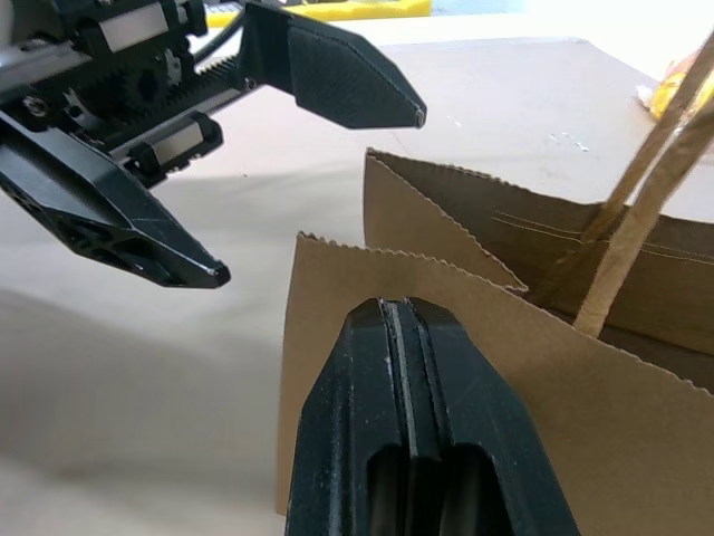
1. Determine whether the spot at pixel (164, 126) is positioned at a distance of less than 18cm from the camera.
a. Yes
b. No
a
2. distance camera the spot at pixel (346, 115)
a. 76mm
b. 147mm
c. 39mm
b
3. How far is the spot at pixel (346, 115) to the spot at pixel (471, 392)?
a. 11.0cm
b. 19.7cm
a
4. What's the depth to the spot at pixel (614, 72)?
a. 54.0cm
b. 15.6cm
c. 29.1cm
a
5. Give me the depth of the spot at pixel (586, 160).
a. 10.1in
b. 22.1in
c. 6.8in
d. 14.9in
d
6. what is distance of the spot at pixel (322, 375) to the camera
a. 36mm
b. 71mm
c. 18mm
b
